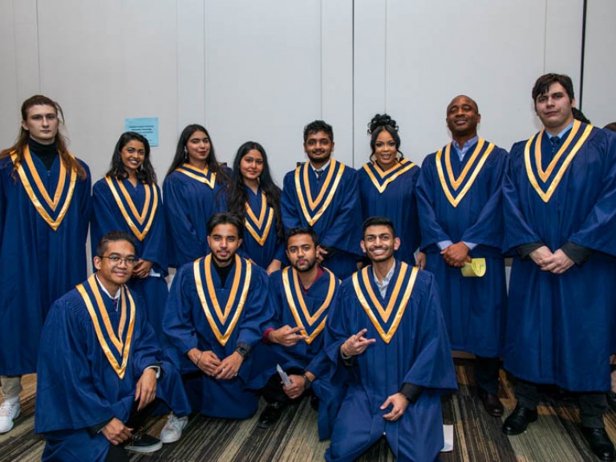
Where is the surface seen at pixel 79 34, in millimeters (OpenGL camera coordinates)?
(-2458, 2114, -5363)

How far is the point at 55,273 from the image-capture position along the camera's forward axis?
3.31m

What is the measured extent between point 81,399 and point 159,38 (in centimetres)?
394

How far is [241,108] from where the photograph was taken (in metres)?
5.05

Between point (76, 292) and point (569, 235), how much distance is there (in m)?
2.73

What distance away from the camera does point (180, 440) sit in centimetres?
293

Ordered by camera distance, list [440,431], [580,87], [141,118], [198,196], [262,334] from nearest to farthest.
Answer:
[440,431] < [262,334] < [198,196] < [580,87] < [141,118]

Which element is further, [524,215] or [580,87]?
[580,87]

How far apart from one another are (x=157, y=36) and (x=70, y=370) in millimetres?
3845

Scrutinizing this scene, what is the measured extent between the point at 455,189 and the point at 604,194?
909mm

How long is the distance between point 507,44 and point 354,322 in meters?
3.20

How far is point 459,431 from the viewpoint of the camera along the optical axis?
2996 mm

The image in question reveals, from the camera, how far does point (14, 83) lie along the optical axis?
5496 millimetres

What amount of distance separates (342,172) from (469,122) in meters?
0.99

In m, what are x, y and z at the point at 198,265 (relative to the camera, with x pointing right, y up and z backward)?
(-0.70, -0.22, -3.21)

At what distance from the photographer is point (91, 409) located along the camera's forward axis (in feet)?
8.09

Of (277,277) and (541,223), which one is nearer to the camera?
(541,223)

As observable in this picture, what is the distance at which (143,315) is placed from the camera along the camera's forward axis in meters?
2.92

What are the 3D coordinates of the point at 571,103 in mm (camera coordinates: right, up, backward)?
(1499, 728, -2842)

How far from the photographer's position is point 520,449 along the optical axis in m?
2.78

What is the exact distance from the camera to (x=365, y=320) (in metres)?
2.81

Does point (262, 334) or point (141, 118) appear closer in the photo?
point (262, 334)

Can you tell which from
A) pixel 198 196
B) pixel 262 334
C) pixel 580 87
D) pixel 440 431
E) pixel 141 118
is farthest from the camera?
pixel 141 118
